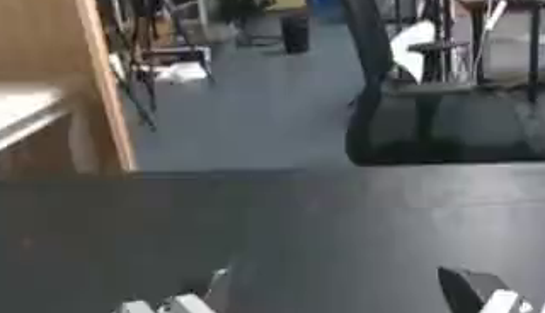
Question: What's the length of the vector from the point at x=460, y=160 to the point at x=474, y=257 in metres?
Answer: approximately 1.20 metres

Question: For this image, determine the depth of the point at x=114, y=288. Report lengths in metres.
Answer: approximately 0.47 metres

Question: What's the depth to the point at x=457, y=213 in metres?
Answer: approximately 0.51 metres

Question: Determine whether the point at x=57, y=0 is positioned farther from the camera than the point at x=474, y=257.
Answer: yes

